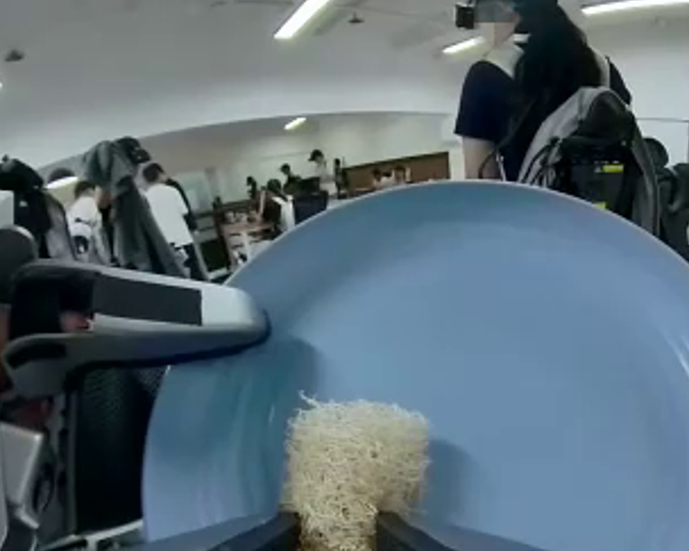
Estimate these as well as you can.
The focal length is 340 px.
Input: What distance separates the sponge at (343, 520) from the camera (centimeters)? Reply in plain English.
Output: About 8cm.
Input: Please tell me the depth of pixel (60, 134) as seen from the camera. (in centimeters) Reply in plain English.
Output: 356cm or so.
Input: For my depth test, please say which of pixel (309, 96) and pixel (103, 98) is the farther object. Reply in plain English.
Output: Pixel (309, 96).
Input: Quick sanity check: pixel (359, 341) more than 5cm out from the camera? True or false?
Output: True
